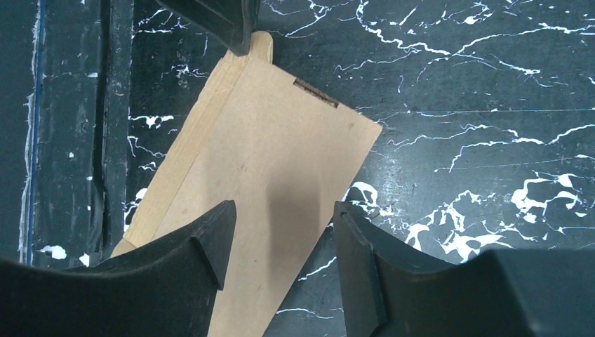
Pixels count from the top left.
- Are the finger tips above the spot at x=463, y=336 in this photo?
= yes
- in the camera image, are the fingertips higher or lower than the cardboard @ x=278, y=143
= lower
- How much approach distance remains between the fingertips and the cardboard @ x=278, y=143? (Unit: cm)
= 4.9
